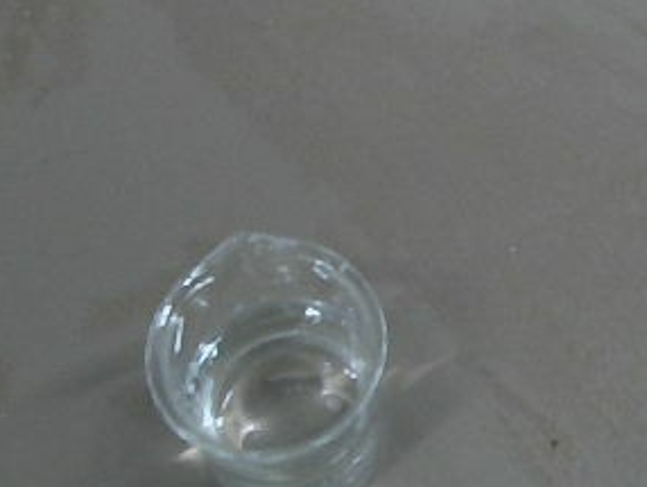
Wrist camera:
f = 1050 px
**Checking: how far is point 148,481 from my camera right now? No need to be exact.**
27 centimeters.

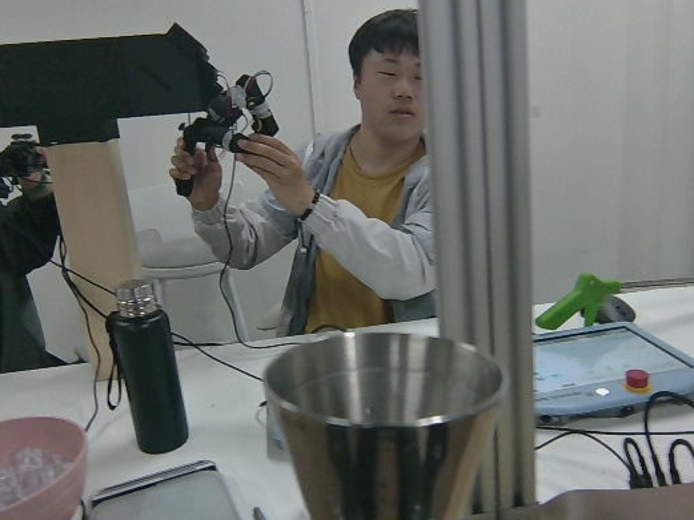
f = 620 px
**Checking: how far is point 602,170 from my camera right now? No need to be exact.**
255 centimeters.

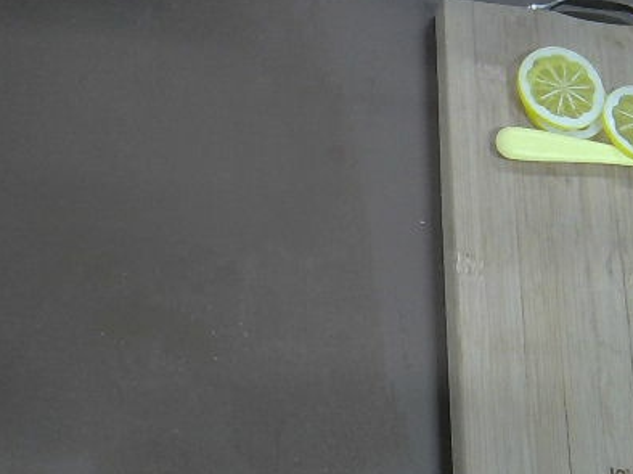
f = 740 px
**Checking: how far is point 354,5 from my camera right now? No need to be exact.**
51 centimeters.

